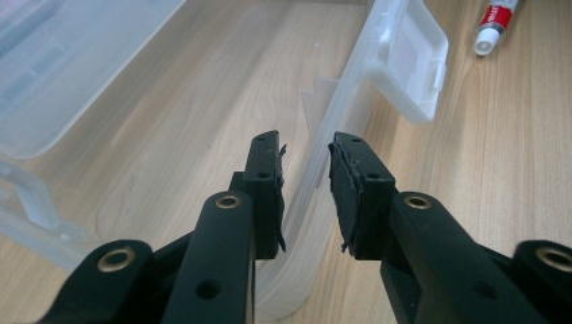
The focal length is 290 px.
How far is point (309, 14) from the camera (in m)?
0.315
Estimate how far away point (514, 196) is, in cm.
17.8
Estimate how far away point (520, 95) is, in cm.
21.5
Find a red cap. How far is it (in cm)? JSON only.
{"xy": [494, 20], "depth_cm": 23.3}
